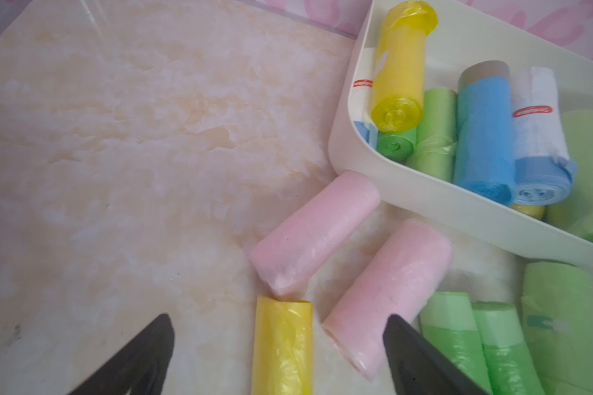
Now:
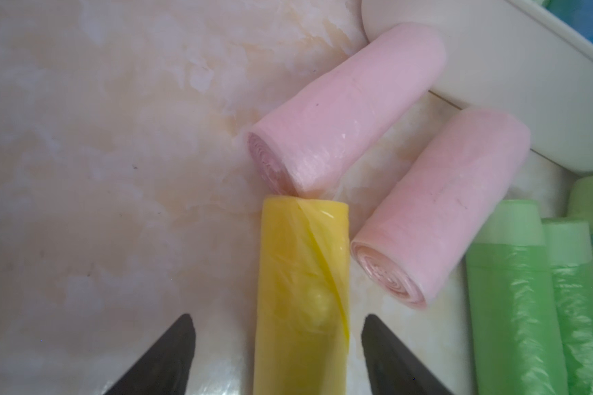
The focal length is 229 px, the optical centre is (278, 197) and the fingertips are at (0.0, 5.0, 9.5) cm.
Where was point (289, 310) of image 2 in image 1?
[269, 380]
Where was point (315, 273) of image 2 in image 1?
[285, 355]
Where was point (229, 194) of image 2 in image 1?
[236, 289]
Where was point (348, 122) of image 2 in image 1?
[307, 249]
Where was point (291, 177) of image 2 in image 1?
[271, 287]
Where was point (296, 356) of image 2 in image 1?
out of view
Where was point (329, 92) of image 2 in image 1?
[295, 229]
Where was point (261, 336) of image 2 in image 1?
out of view
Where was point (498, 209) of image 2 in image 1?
[436, 299]
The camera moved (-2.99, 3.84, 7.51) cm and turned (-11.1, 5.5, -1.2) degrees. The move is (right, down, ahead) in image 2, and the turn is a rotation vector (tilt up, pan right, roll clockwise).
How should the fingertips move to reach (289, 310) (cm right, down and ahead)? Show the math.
In image 1: (269, 380)
Lens distortion: small
With the camera's turn undone = (269, 380) rotated by (11.1, -5.5, 1.2) degrees = (246, 317)
Shift in x = 246 - 289 = -43 px
Pixels from centre = 246 - 278 = -32 px
Depth = (focal length * move right - pixels from centre * move ahead) / shift = (229 * (-2.99) - (-32) * 7.51) / (-43) = (-684.71 - (-240.32)) / (-43) = -444.39 / (-43) = 10.3 cm
Right of the camera ~ 0.5 cm
Down from the camera ~ 4.8 cm
From the fingertips = (right, down, depth) - fingertips = (0.5, 4.8, 10.3) - (0.0, 5.0, 9.5) = (0.5, -0.2, 0.8) cm
Between the fingers? maybe
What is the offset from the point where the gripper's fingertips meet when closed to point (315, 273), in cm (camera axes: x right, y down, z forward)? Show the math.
In image 1: (285, 355)
Lens distortion: small
With the camera's turn undone = (285, 355) rotated by (11.1, -5.5, 1.2) degrees = (261, 297)
Shift in x = 261 - 315 = -54 px
Pixels from centre = 261 - 278 = -17 px
Depth = (focal length * move right - pixels from centre * move ahead) / shift = (229 * (-2.99) - (-17) * 7.51) / (-54) = (-684.71 - (-127.67)) / (-54) = -557.04 / (-54) = 10.3 cm
Right of the camera ~ 1.7 cm
Down from the camera ~ 3.2 cm
From the fingertips = (right, down, depth) - fingertips = (1.7, 3.2, 10.3) - (0.0, 5.0, 9.5) = (1.7, -1.8, 0.8) cm
Between the fingers? no
